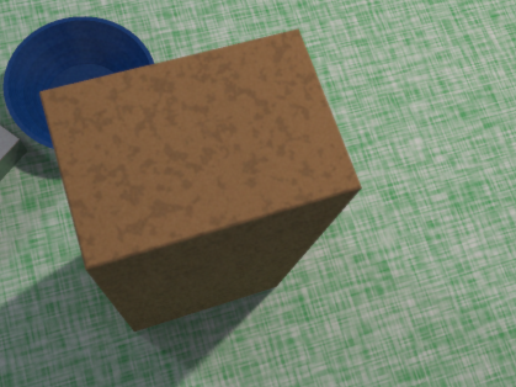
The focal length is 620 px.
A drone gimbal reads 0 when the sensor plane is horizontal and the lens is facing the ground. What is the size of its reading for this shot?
19°

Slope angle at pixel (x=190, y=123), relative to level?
0°

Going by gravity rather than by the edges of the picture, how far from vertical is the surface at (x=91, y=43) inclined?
40°

